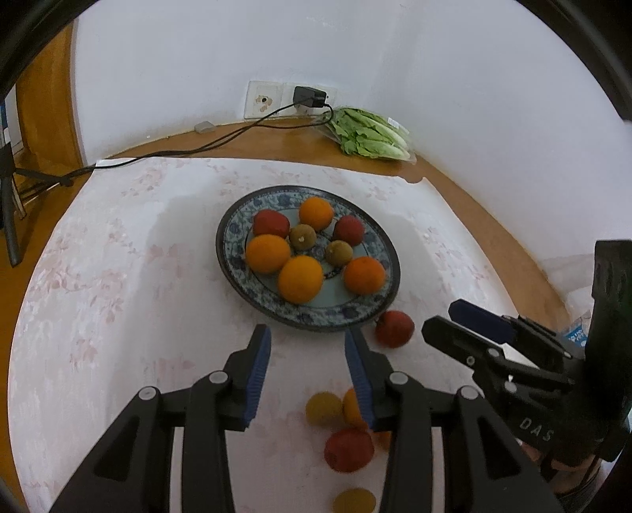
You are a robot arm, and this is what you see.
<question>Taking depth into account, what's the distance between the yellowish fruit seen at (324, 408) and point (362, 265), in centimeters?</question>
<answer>11.6 cm.</answer>
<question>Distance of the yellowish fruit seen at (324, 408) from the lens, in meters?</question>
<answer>0.133 m.</answer>
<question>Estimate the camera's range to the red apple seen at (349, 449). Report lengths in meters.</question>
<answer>0.114 m.</answer>
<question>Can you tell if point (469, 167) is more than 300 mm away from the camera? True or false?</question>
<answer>True.</answer>
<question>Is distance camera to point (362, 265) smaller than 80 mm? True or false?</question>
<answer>False.</answer>
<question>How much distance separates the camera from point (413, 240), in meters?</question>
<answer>0.295 m.</answer>
